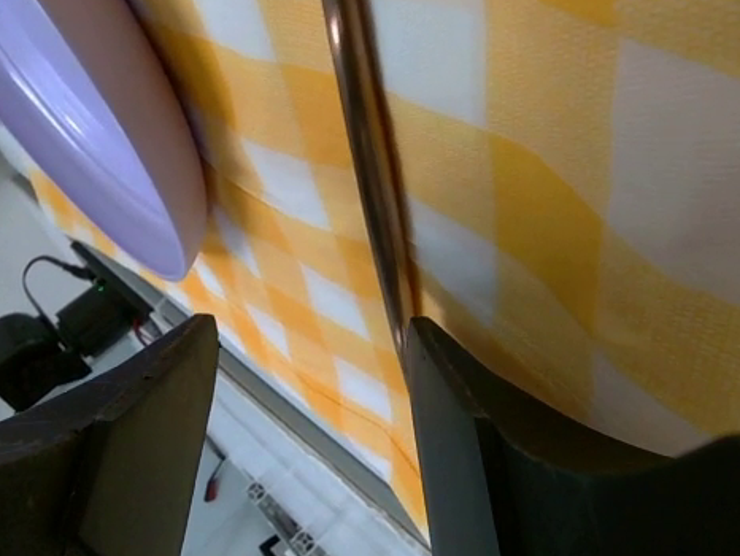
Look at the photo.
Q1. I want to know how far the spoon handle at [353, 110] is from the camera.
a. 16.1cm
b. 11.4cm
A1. b

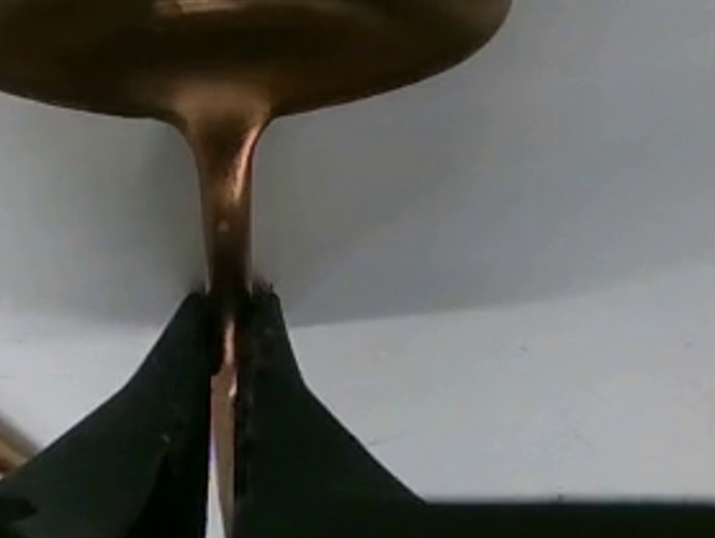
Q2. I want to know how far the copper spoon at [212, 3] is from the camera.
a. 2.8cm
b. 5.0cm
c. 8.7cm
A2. c

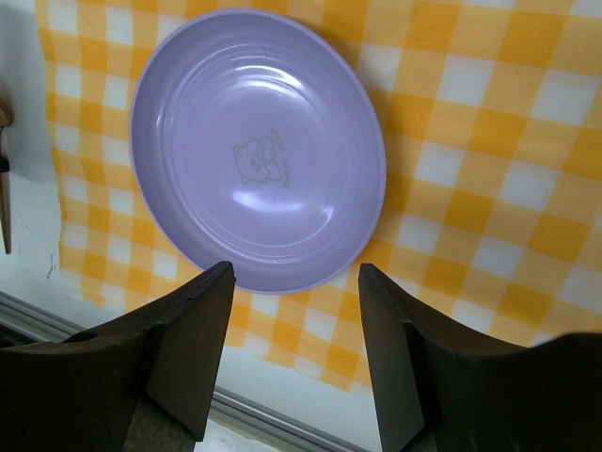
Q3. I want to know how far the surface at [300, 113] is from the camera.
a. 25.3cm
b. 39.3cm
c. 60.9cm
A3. a

